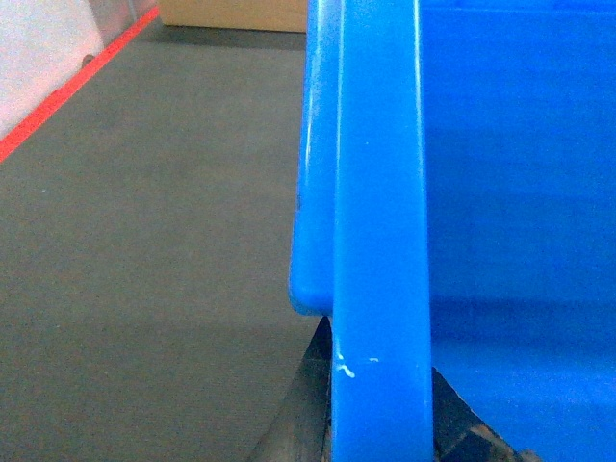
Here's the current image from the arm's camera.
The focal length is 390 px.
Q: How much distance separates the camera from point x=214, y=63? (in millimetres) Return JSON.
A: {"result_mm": 832}
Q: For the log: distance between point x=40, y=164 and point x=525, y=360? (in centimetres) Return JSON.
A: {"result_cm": 67.9}
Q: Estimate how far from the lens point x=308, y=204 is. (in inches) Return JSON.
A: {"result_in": 3.2}
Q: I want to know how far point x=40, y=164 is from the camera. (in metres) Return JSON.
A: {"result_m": 0.588}
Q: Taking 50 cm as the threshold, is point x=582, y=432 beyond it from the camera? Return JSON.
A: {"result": false}
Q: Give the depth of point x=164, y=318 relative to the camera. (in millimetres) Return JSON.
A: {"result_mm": 400}
